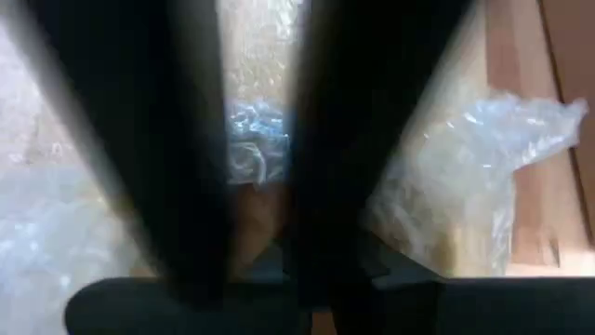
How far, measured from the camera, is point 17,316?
0.481 ft

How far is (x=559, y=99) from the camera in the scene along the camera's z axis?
21.2 cm

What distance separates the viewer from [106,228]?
157mm

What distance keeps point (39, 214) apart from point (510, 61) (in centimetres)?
31.0

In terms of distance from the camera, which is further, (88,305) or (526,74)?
(526,74)

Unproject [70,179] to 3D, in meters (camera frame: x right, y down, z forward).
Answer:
(-0.122, 0.006, 0.161)

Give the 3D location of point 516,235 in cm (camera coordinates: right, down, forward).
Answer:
(14.1, 4.3, 19.1)

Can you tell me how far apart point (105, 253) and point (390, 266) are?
0.500 ft

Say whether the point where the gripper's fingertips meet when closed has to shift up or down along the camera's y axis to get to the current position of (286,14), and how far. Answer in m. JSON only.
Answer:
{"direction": "up", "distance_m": 0.118}

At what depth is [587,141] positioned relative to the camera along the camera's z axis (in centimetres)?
19.7

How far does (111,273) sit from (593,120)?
302 mm

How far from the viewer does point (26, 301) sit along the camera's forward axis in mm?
149

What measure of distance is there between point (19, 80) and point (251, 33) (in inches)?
5.22

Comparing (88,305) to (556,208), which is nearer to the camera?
(88,305)

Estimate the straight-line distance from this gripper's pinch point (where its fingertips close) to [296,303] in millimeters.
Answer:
74

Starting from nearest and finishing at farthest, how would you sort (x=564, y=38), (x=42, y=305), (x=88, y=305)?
(x=88, y=305), (x=42, y=305), (x=564, y=38)

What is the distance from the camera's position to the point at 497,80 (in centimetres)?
20.8

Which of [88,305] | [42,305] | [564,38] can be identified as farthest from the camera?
[564,38]

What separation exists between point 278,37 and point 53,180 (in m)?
0.153

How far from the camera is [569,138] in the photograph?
0.203 metres

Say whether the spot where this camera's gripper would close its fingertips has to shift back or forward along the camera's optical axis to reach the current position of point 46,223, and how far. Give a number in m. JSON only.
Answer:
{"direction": "forward", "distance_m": 0.048}

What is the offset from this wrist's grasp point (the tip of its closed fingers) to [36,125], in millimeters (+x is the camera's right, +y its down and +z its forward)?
(-153, -42, 55)

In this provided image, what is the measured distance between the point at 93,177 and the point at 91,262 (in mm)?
44

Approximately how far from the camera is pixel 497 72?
210 mm

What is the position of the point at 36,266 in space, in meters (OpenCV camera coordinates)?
(-0.133, 0.050, 0.153)

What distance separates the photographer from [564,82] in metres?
0.209

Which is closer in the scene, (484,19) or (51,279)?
(51,279)
